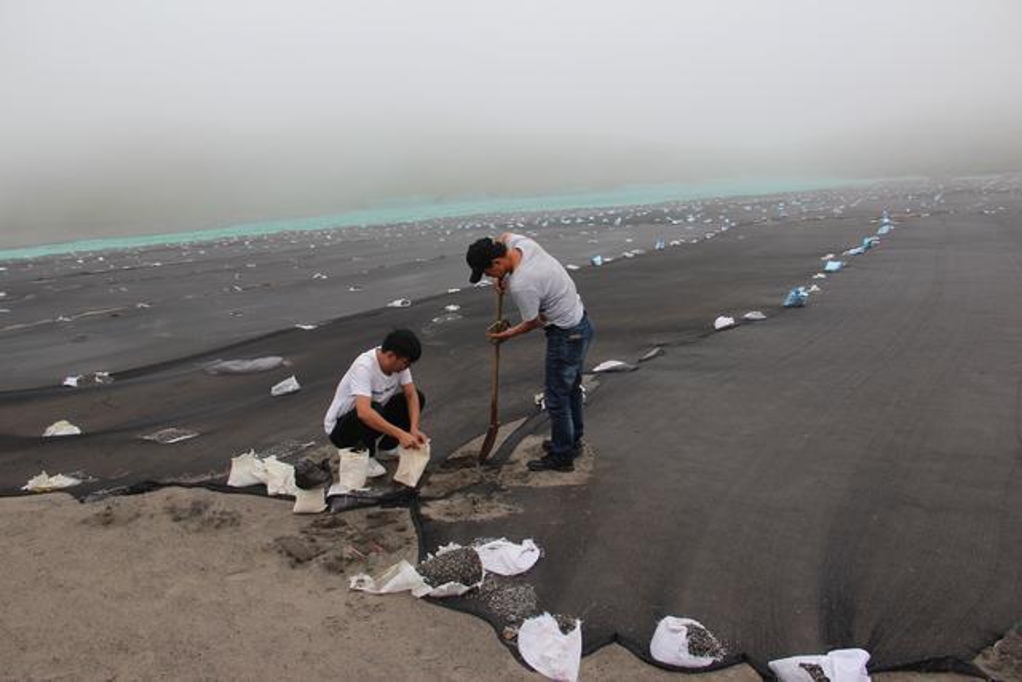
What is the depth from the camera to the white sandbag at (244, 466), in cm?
519.9
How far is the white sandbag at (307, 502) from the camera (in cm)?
471.9
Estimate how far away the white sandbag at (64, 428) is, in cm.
662.9
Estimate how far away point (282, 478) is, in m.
5.102
